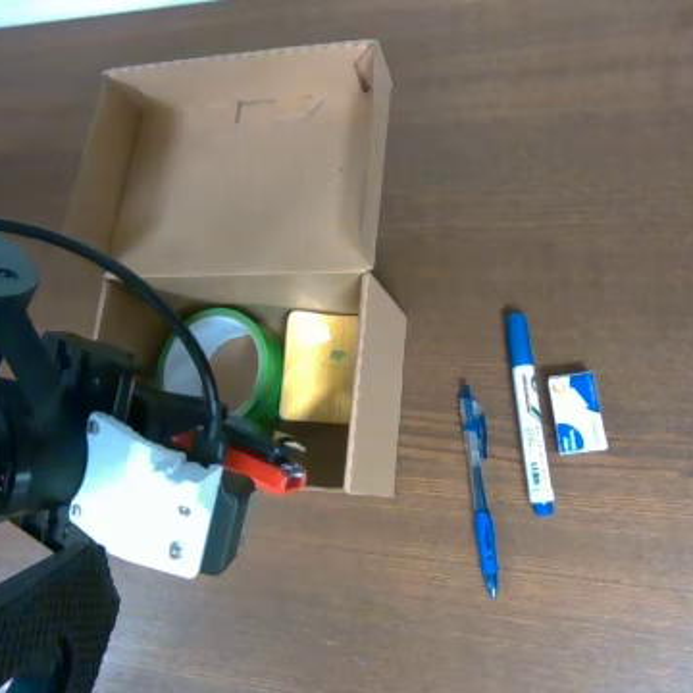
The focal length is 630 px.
Reading the image from its right edge, does the green tape roll come later than the blue cap at <516, 320>? -> Yes.
Relative to the green tape roll, is the camera's pointing error a leftward one? -> No.
